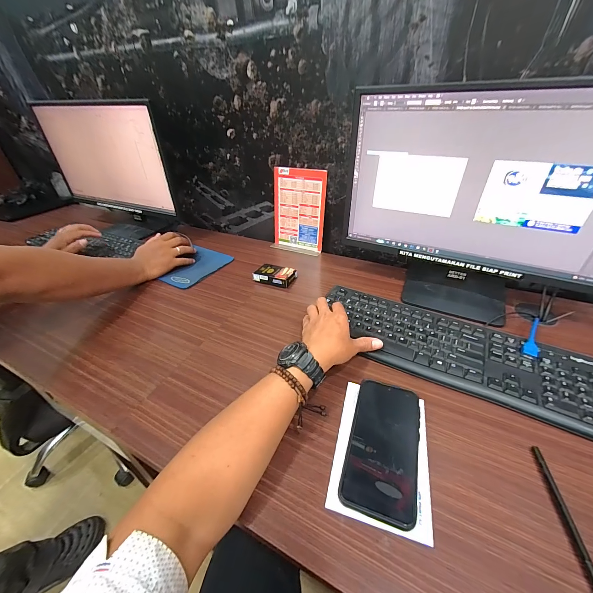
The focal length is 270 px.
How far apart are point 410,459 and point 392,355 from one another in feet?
0.516

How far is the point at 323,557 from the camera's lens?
260 millimetres

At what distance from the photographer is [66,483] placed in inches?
39.40

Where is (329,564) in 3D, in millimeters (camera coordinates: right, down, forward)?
(32, 255, 256)

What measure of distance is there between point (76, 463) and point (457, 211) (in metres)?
1.522

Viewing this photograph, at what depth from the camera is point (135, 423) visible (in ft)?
1.213

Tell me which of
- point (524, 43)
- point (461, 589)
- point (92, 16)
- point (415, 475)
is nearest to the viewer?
point (461, 589)

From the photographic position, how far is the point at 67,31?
79.6 cm

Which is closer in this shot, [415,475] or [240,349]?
[415,475]

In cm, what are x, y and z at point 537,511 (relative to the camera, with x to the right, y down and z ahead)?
(25.5, 22.7, 28.4)

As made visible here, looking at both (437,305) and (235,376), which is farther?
(437,305)

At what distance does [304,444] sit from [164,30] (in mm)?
971

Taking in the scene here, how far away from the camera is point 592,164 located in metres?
0.381

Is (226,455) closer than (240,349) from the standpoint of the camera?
Yes

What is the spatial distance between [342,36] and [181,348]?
66.0 centimetres

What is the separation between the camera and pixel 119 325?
53.5cm

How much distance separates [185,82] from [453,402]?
36.97 inches

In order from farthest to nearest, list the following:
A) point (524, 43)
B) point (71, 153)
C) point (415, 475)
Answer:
point (71, 153) → point (524, 43) → point (415, 475)

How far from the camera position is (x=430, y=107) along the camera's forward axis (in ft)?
1.419

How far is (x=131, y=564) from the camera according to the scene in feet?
0.660

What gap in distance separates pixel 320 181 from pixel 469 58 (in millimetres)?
342

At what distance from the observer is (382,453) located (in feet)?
1.050

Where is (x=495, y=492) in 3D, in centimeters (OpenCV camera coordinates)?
(21.9, 21.5, 29.6)
